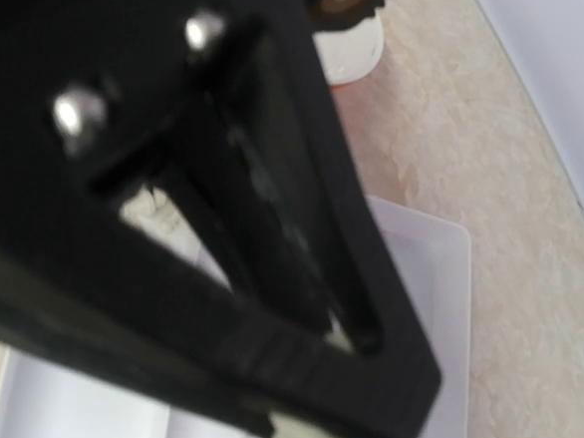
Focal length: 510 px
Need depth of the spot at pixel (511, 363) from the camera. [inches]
About 14.7 in.

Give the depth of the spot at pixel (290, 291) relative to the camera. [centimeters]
I'd estimate 9.9 cm.

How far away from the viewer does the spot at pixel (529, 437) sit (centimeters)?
The spot at pixel (529, 437) sits about 35.9 cm away.

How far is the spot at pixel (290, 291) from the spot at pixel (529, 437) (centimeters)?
My estimate is 35.5 cm.

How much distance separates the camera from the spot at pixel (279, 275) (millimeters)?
Roughly 99 mm from the viewpoint.

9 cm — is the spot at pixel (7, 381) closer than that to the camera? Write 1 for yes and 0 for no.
0

